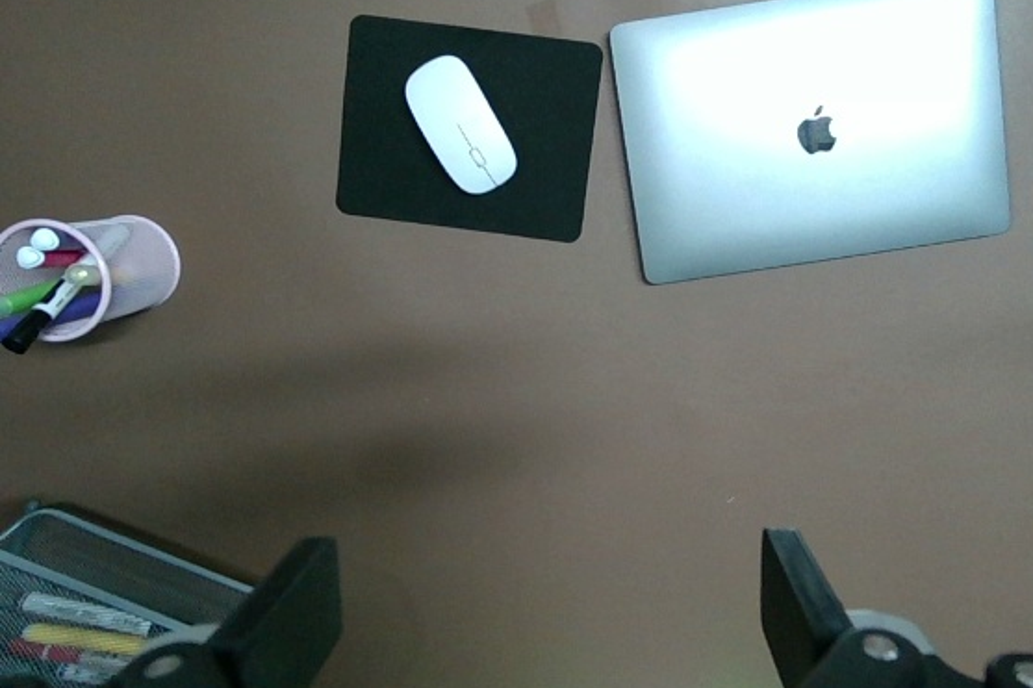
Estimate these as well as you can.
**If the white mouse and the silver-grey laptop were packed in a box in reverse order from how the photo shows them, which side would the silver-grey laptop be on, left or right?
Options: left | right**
left

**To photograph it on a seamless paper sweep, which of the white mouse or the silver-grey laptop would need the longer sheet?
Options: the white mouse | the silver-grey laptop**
the silver-grey laptop

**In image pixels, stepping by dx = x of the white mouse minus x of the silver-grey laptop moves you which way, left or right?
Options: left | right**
left

